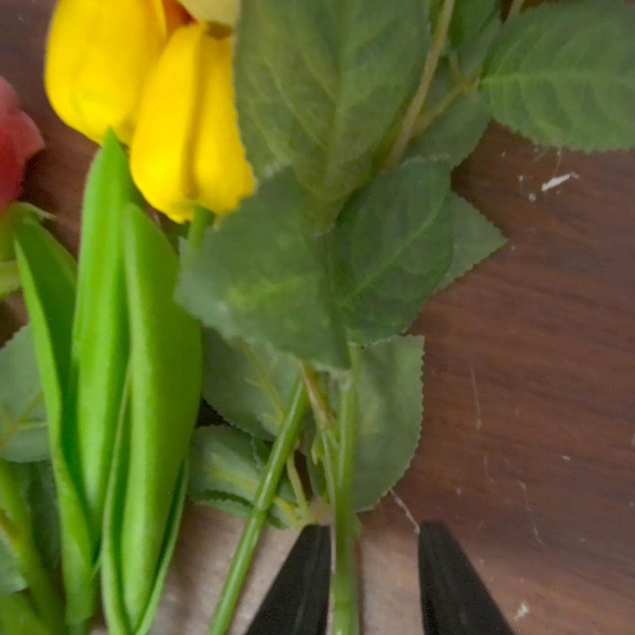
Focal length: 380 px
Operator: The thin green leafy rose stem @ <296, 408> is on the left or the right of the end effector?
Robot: left
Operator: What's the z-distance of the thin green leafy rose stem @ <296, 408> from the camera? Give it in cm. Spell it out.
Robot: eleven centimetres
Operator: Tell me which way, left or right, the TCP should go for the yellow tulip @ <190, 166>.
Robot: left
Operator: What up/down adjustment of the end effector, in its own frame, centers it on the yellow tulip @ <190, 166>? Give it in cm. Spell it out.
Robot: up: eight centimetres
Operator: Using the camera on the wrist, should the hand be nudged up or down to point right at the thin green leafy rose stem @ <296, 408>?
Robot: up
